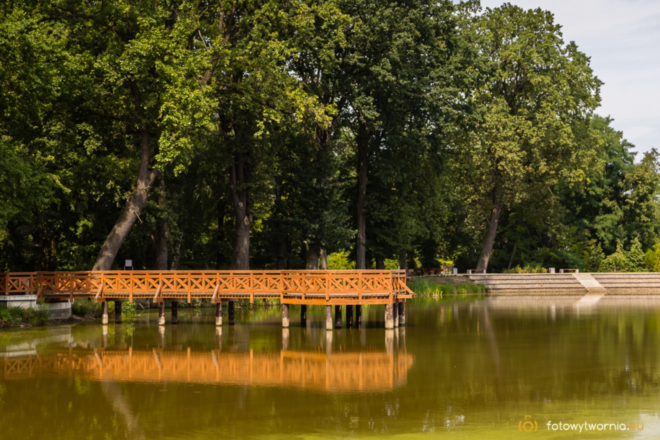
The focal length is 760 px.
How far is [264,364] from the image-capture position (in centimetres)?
1956

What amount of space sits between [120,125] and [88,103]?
2078 millimetres

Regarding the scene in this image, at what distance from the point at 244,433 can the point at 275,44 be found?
25.5 metres

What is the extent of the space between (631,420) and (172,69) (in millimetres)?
23883

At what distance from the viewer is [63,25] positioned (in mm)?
32656

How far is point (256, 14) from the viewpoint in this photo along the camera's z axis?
118ft

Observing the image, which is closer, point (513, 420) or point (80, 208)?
point (513, 420)

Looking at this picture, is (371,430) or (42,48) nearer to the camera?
(371,430)

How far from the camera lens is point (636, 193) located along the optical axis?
2532 inches

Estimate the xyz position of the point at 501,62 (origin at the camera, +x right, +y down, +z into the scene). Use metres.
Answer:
(12.55, -11.57, 55.72)

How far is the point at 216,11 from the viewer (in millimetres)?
36625

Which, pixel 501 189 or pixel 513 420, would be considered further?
pixel 501 189

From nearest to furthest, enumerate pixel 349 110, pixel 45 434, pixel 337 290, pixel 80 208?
pixel 45 434, pixel 337 290, pixel 80 208, pixel 349 110

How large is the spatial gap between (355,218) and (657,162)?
37981 mm

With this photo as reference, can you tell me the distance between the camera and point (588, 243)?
65062 mm

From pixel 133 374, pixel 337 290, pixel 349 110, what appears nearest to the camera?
pixel 133 374

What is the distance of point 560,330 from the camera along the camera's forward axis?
27.7m

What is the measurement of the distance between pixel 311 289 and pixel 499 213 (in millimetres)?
37110

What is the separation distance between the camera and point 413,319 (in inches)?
1286

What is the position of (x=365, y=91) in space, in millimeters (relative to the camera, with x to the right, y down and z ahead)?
(2060, -7427, 43938)

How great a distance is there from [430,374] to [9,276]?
2003 cm

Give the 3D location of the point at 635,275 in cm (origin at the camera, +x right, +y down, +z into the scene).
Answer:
(2213, 400, 5503)

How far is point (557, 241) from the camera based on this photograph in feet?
213
